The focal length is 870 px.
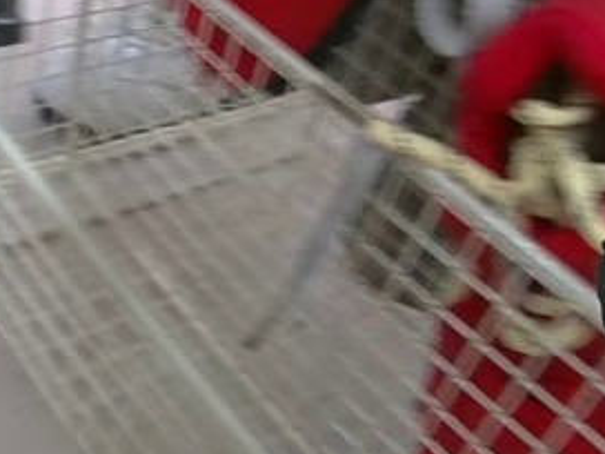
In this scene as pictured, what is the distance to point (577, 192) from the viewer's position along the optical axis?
19.1cm

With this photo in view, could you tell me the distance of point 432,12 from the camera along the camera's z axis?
9.22 inches

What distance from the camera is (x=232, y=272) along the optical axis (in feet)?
1.19

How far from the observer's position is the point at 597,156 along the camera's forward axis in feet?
0.65

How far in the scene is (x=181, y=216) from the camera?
378mm

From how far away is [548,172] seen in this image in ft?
0.66

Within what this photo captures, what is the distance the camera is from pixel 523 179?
206mm

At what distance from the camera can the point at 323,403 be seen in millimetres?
328
